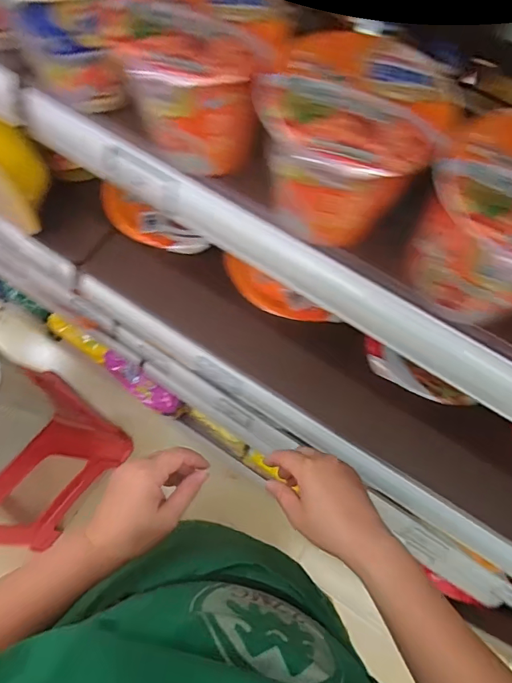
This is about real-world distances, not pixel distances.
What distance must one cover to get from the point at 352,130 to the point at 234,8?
0.119m

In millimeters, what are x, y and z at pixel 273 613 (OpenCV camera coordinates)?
(12, 189, 301)

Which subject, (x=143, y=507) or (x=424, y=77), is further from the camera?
(x=143, y=507)

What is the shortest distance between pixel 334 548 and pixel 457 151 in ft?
1.012

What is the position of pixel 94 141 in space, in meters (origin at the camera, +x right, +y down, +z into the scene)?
(-0.138, -0.171, 0.368)

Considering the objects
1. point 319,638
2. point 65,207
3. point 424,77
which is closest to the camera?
point 424,77

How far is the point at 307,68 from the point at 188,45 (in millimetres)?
72

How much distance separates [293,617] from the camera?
30.6cm

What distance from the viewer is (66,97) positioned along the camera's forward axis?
34.7 centimetres

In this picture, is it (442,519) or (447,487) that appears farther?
(447,487)

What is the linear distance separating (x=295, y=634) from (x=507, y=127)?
13.26 inches

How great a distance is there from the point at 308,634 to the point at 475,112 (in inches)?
13.76

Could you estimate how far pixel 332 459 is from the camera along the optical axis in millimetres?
400

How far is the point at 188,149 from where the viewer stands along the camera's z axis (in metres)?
0.313

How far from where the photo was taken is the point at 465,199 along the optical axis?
228 millimetres

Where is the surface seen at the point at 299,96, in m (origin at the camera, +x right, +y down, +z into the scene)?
(0.024, -0.139, 0.246)

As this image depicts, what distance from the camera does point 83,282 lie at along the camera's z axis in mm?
612

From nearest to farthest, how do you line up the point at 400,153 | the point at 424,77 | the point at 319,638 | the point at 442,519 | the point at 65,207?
the point at 400,153, the point at 424,77, the point at 319,638, the point at 442,519, the point at 65,207

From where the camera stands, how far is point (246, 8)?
0.272 meters

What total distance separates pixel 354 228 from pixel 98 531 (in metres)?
0.321

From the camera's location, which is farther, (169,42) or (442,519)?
(442,519)

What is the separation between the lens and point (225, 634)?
0.845ft

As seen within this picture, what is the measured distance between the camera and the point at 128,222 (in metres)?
0.552
